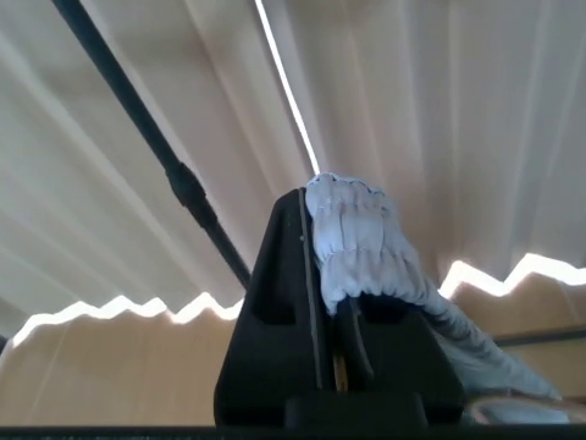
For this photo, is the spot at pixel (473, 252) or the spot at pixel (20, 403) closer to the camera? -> The spot at pixel (473, 252).
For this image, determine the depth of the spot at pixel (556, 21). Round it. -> 59 cm.
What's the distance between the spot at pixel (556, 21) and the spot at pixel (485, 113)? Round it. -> 17 cm.
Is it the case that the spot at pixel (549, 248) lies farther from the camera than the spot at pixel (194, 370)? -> No.
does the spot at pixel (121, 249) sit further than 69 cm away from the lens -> Yes.
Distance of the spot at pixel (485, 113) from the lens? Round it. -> 71 cm.
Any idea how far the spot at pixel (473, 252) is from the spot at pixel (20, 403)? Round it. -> 150 cm.
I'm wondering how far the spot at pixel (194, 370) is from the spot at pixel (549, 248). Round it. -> 103 cm.
